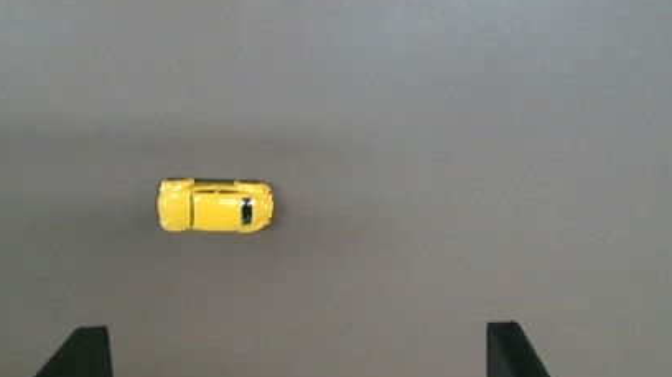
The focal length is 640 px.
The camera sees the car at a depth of 56.8cm.
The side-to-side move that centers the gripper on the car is 9.8cm to the left.
